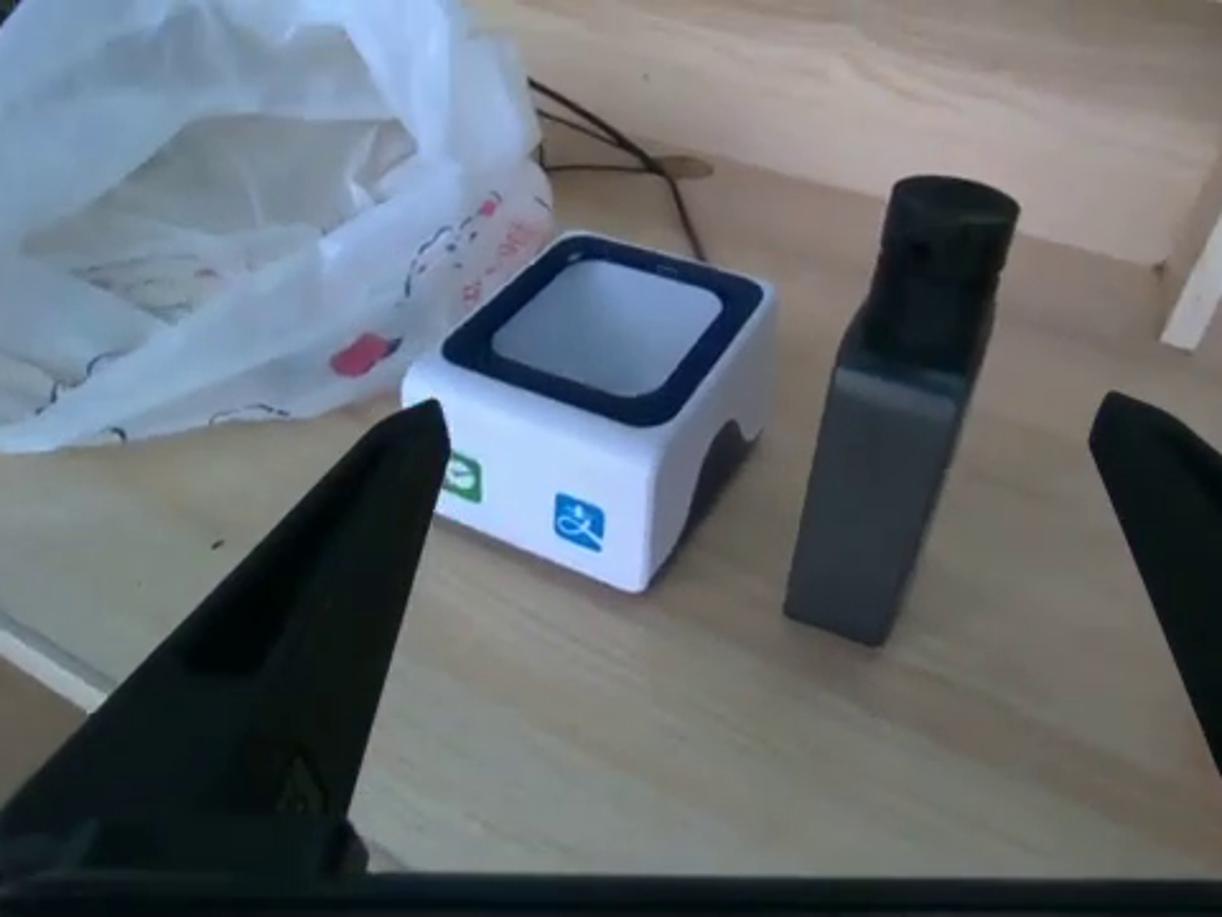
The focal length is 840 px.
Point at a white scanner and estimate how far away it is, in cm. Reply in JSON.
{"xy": [584, 406], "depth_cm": 26.3}
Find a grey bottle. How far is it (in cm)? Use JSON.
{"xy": [894, 419], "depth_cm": 22.0}
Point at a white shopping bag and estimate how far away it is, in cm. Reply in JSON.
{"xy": [184, 217], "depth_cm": 47.1}
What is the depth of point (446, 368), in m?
0.273
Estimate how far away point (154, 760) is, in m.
0.064
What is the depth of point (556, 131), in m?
0.616
